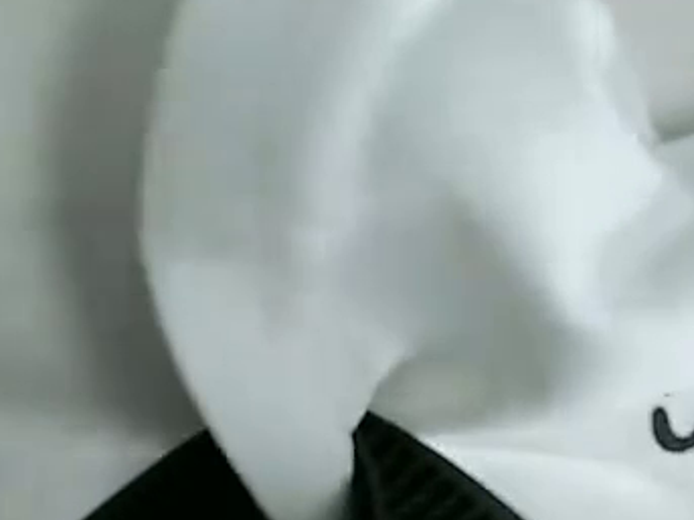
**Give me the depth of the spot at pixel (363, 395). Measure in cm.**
About 15.5 centimetres from the camera.

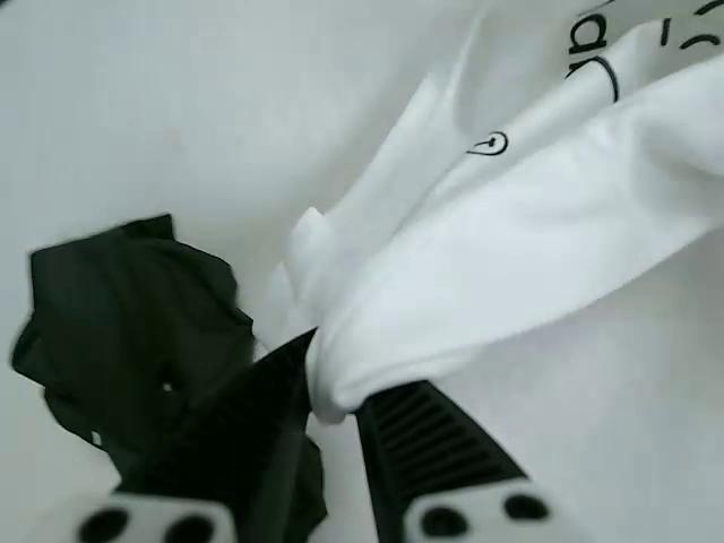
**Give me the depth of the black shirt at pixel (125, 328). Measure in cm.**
About 26.9 centimetres from the camera.

